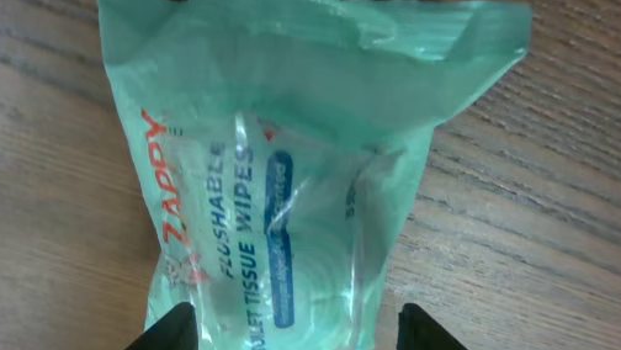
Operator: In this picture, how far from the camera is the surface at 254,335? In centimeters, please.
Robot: approx. 9.7 cm
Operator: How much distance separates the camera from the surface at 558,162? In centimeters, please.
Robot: approx. 11.1 cm
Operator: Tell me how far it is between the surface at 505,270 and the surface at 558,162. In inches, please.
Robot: approx. 1.7 in
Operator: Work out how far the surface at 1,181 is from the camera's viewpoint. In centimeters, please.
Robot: approx. 12.3 cm
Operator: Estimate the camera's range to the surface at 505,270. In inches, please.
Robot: approx. 5.3 in
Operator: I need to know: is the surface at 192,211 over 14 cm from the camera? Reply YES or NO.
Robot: NO
